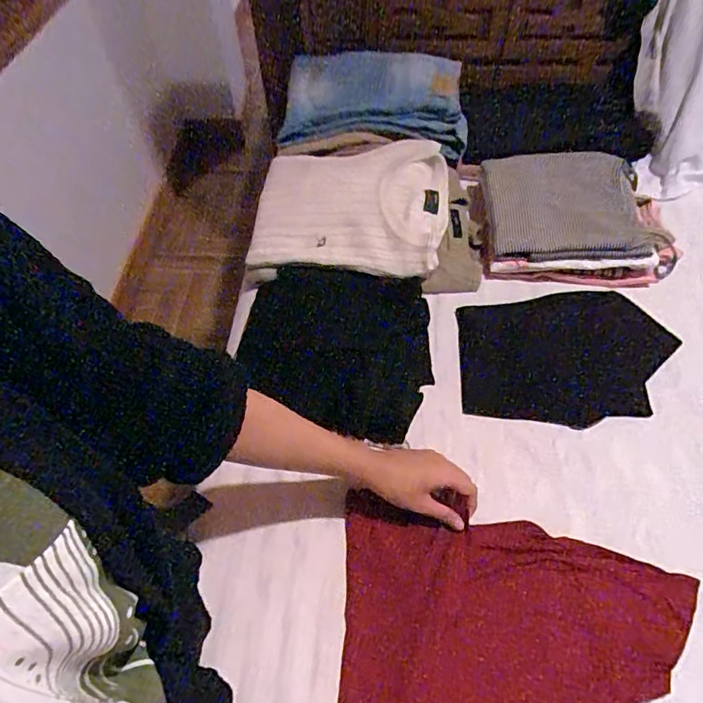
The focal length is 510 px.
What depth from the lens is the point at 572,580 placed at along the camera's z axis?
0.501 m

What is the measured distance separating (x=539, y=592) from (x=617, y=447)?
190mm

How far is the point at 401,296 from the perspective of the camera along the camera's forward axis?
0.706 m

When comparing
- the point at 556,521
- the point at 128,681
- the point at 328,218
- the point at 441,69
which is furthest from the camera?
the point at 441,69

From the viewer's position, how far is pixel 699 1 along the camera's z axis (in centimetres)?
64.4

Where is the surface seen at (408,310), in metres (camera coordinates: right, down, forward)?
(0.079, -0.057, 0.707)

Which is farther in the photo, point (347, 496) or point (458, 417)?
point (458, 417)

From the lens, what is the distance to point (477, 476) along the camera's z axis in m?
0.576

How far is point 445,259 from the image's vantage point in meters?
0.726

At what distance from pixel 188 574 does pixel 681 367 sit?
0.606m

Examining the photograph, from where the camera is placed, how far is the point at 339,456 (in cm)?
48.0

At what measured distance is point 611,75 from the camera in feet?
2.708

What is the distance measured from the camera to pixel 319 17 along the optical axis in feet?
3.040

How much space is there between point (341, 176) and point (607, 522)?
1.827 ft

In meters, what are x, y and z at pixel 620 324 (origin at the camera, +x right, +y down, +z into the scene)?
(0.346, -0.035, 0.654)

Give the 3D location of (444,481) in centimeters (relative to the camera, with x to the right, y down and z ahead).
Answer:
(9.4, 13.1, 51.6)

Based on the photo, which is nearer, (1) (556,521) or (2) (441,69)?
(1) (556,521)

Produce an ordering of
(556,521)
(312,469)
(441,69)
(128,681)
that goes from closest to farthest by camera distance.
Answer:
(128,681), (312,469), (556,521), (441,69)

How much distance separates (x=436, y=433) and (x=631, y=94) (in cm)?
67.8

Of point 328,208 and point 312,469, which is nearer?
point 312,469

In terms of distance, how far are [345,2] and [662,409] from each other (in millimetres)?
804

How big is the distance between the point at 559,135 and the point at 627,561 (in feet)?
2.753

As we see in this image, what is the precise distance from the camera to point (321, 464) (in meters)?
0.475
